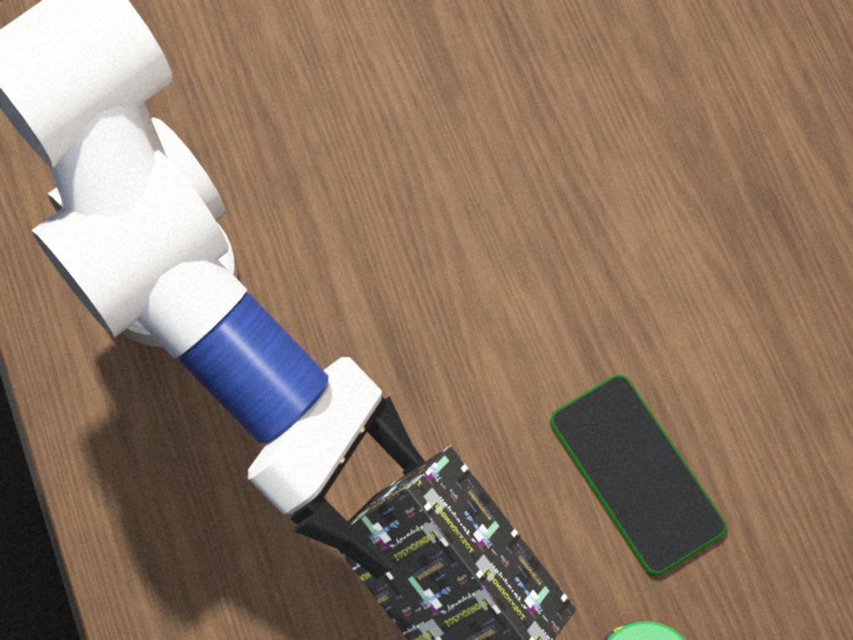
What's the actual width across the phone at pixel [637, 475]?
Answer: 0.07m.
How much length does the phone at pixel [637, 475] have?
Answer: 0.14m.
